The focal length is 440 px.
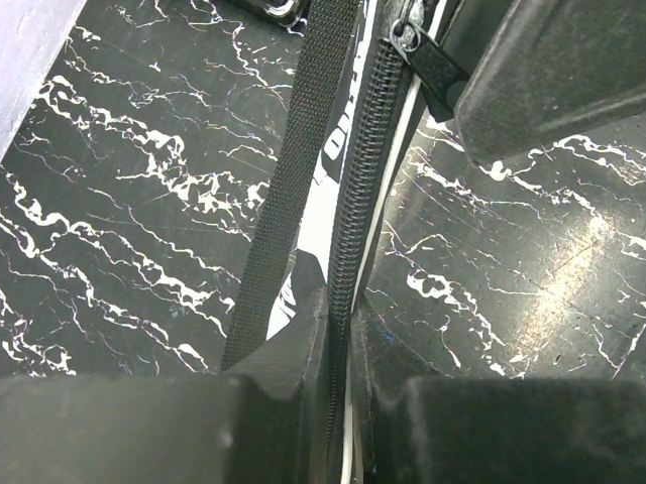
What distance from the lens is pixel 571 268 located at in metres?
0.387

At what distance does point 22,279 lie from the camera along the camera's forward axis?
53.6 centimetres

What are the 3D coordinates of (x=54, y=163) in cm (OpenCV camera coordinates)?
(-32.1, -9.4, 53.7)

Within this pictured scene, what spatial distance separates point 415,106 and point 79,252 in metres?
0.510

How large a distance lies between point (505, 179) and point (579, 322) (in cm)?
14.7

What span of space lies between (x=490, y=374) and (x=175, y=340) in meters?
0.326

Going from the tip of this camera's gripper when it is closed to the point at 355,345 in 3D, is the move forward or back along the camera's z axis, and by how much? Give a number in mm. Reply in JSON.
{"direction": "back", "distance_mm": 53}

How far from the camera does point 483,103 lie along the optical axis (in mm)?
80

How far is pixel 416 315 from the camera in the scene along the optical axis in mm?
419

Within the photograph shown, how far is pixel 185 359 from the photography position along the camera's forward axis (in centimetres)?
47.6

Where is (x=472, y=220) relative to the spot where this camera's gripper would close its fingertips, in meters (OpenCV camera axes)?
(0.138, -0.040, 0.263)

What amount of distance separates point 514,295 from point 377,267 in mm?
131

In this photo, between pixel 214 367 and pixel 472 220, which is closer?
pixel 472 220

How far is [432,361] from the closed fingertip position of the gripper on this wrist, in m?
0.296

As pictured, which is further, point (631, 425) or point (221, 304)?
point (221, 304)

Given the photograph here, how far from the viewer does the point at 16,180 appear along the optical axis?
54.9 cm

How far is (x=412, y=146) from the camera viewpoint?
43.1cm

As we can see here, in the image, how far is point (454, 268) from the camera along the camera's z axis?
0.413m

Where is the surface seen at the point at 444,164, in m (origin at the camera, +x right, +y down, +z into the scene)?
(0.119, -0.075, 0.422)

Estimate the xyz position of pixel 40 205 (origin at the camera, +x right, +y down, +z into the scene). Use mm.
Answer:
(-336, -44, 537)

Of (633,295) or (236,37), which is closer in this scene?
(633,295)

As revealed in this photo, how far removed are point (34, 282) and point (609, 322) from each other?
0.617 m

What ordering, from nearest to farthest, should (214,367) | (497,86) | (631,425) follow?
(631,425)
(497,86)
(214,367)

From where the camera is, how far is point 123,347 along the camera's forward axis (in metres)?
0.495

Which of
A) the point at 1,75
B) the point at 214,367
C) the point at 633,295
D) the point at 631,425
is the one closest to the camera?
the point at 631,425

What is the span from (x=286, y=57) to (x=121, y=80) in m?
0.202

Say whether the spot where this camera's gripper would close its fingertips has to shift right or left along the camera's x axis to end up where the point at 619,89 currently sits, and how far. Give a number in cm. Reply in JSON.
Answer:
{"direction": "right", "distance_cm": 4.7}
